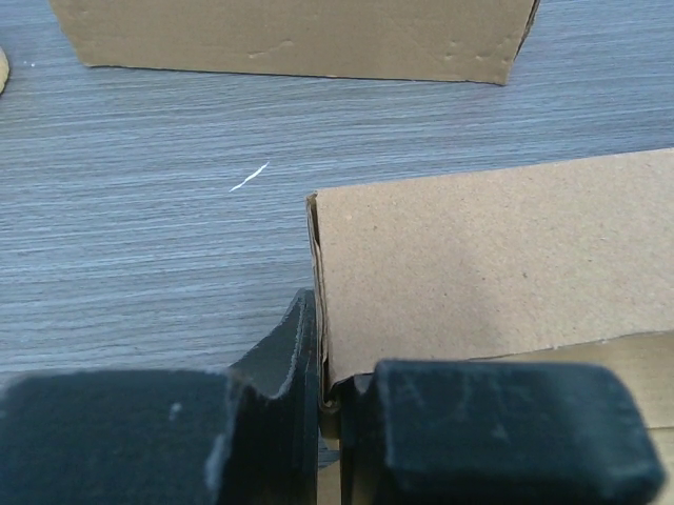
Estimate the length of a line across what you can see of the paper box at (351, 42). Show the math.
Actual span ~ 25.5 cm
Opposite edges: (72, 42), (521, 42)
Span in the image = 521 - 72 = 449 px
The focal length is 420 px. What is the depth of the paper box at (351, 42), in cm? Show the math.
Depth = focal length * actual span / span in the image = 420 * 25.5 / 449 = 23.9 cm
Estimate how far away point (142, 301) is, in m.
0.186
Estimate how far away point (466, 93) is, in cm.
23.6
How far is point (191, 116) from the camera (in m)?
0.235
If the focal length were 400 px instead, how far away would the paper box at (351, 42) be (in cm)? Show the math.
Depth = focal length * actual span / span in the image = 400 * 25.5 / 449 = 22.7 cm
